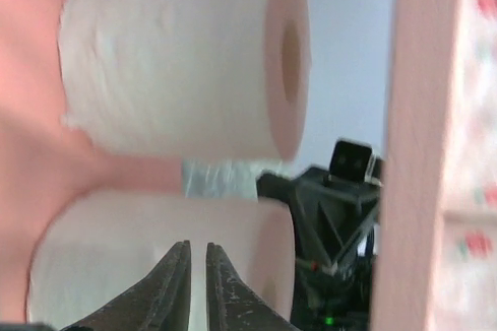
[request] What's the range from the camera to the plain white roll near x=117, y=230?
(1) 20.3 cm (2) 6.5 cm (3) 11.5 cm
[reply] (1)
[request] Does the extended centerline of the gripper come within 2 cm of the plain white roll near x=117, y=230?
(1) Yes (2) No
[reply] (2)
